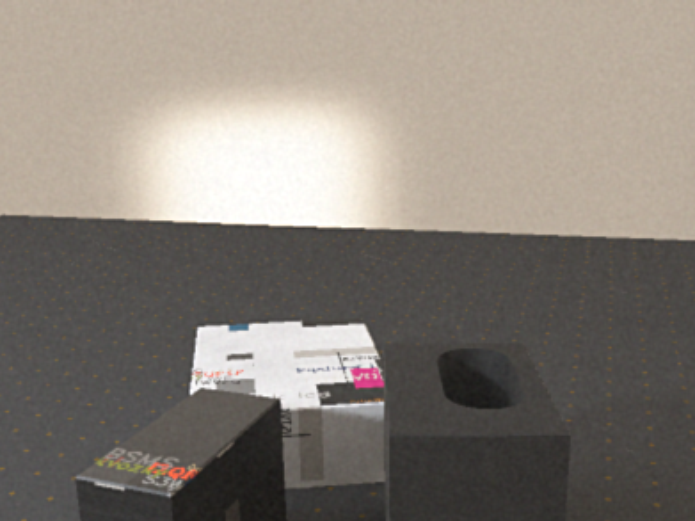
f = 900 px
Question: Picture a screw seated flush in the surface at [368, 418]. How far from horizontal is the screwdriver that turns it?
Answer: ~0°

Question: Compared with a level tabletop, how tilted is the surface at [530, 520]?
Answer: ~90°

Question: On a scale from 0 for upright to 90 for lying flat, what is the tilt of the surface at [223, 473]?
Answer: ~0°

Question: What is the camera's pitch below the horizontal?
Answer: ~14°

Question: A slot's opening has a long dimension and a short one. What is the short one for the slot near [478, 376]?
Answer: ~3.0 cm

